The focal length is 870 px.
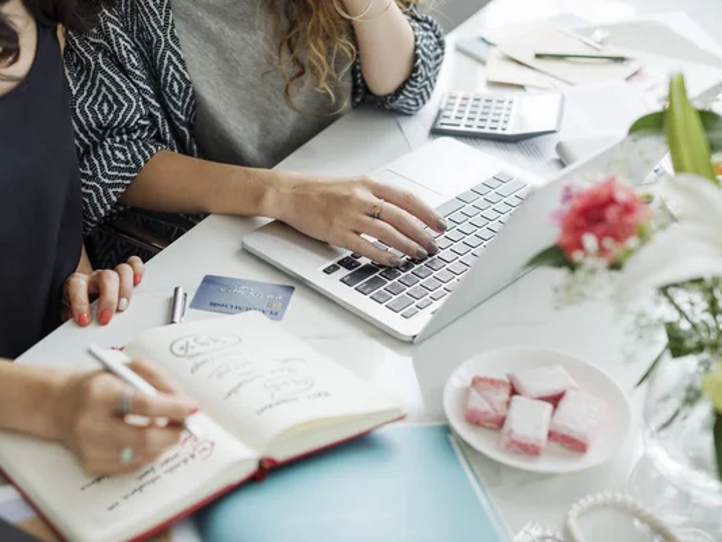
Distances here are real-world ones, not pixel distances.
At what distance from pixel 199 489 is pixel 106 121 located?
0.61 m

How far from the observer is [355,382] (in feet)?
2.55

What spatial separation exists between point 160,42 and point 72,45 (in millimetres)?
113

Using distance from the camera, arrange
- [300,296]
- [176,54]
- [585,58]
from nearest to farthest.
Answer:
1. [300,296]
2. [176,54]
3. [585,58]

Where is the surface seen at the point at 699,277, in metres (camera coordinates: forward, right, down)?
(0.55, 0.21, 0.00)

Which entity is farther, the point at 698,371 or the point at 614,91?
the point at 614,91

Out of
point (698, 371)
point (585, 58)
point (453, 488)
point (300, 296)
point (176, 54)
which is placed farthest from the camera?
point (585, 58)

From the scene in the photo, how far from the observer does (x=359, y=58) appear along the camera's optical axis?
1286mm

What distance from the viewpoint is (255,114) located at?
4.17 feet

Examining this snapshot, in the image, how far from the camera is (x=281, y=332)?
2.75 ft

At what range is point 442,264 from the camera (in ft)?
3.15

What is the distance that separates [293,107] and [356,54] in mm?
127

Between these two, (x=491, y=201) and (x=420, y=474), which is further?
(x=491, y=201)

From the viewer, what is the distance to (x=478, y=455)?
75 cm

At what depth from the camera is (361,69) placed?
129 cm

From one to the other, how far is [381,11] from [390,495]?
757 mm

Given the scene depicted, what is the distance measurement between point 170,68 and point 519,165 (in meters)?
0.49

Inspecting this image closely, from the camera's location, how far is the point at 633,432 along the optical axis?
0.78 metres

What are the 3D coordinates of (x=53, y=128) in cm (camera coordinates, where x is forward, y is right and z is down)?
(102, -36, -17)

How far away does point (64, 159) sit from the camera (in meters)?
1.05

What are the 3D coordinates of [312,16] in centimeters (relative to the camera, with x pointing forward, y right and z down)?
(119, -7, -35)

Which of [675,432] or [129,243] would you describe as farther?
[129,243]

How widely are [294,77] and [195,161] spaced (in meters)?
0.19
